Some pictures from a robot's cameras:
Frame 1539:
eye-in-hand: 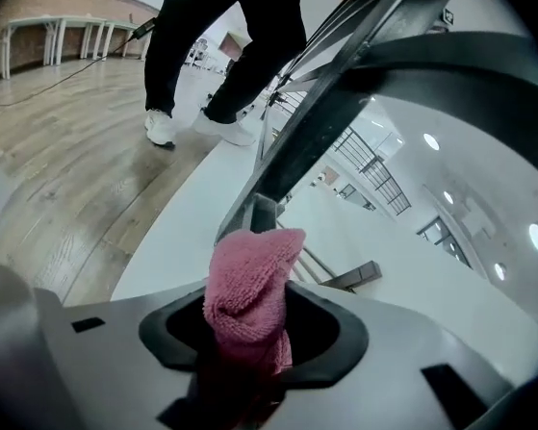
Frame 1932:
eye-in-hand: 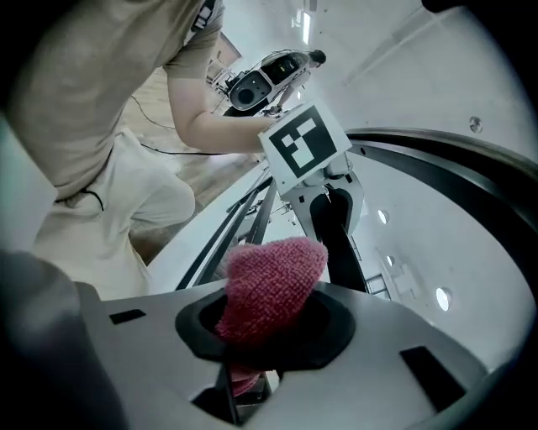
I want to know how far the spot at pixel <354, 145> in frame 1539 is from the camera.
4.54 m.
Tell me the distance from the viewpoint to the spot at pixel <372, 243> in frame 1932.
5.93 m.
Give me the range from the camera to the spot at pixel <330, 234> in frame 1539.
1.99 m.
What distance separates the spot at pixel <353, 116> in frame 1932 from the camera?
3.18 m.
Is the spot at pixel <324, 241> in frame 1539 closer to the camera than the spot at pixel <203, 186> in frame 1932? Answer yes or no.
No.
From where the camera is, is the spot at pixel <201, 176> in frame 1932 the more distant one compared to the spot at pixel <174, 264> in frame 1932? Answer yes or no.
Yes.
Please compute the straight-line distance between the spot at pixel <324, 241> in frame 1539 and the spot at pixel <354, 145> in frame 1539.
4.39 m.
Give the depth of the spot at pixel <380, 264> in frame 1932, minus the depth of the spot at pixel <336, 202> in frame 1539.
3.44 m.
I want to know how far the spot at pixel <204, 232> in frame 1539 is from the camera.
0.31 m.
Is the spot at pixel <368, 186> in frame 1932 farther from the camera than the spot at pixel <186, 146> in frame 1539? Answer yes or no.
Yes.
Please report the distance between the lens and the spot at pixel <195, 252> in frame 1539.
0.27 m.
